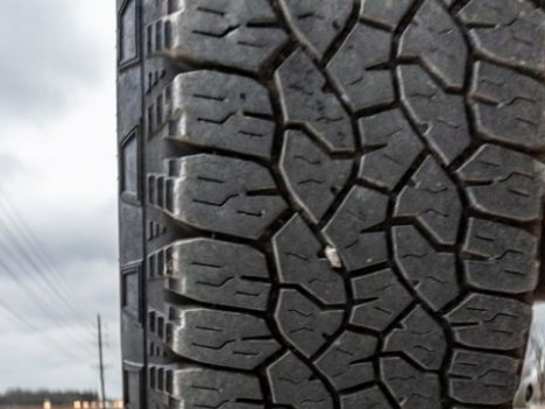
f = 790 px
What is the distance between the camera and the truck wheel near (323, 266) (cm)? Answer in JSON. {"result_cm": 51.6}
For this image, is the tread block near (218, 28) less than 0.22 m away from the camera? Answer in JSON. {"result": false}
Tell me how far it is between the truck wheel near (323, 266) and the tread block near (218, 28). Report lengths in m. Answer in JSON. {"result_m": 0.163}
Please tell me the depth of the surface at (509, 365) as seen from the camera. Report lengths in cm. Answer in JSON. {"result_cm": 54.6}
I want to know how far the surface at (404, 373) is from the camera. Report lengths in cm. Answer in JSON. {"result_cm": 53.8}
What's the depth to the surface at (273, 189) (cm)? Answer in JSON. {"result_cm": 50.4}
